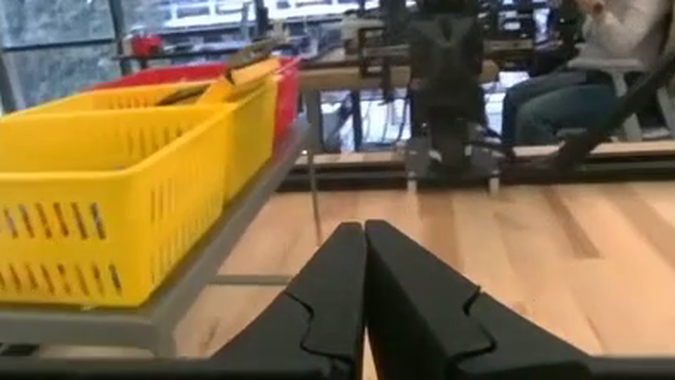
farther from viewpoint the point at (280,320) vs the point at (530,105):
the point at (530,105)
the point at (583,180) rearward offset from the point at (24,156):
44.3 cm
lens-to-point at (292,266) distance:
57.8 cm
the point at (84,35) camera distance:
421.5 cm
